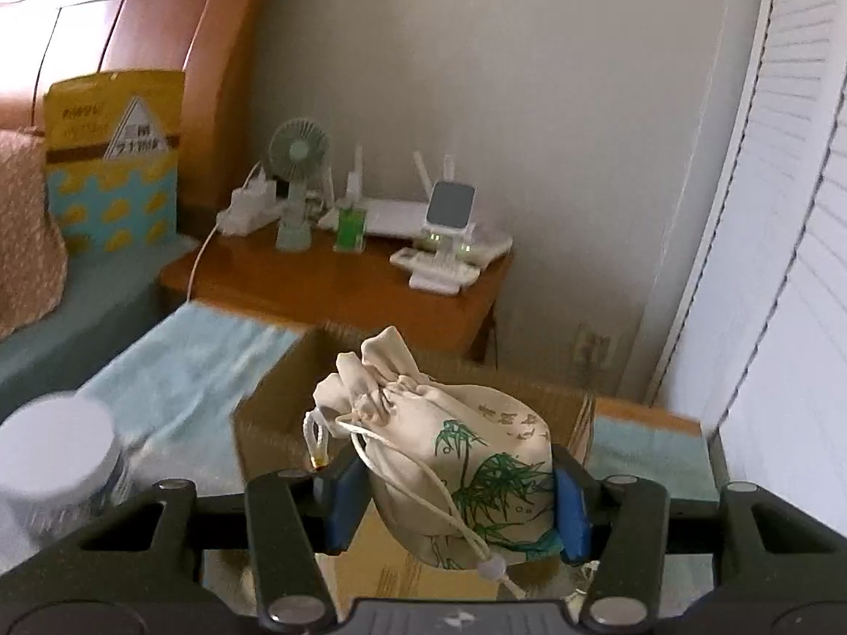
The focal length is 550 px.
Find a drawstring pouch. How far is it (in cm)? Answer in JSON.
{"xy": [460, 469], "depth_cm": 12.2}
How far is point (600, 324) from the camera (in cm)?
104.5
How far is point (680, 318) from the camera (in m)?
0.935
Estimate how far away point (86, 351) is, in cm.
63.3
